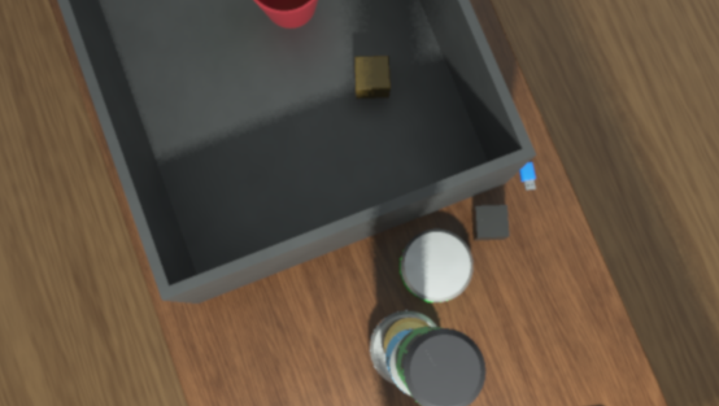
I'm trying to tell which is farther from the camera, the spot at pixel (59, 65) or the can at (436, 265).
the spot at pixel (59, 65)
Is the spot at pixel (168, 96) less than 1.9 m from the camera? Return a boolean.
true
Please tell me the depth of the spot at pixel (239, 12) as seen from the camera. Report lengths in m. A rough figure will do.
0.99 m
Determine whether the spot at pixel (117, 222) or the cube at (489, 222) is closer to the camera.
the cube at (489, 222)
If I drew a straight line from the can at (436, 265) to the cube at (489, 222), how long would it be (m)? A rough figure will do.
0.08 m
Please tell me the depth of the spot at pixel (482, 69) as seen from the camera. Report lengths in m. A rough figure will do.
0.83 m
Taking 2 m as the threshold, is the spot at pixel (117, 117) beyond it from the camera? Return a boolean.
false
